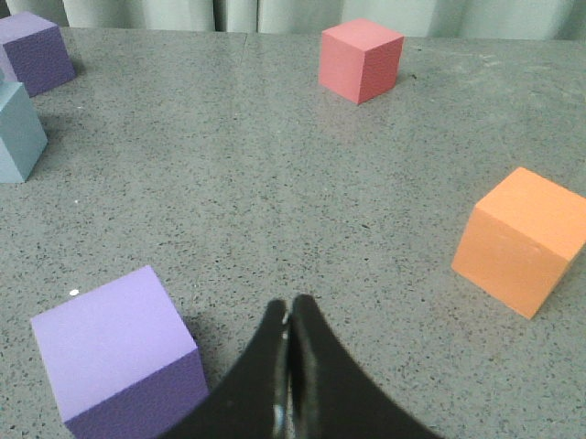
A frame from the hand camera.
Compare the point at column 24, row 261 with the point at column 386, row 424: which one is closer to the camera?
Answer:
the point at column 386, row 424
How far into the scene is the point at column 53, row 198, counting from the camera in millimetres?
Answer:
369 mm
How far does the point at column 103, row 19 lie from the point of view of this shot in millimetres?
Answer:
614 mm
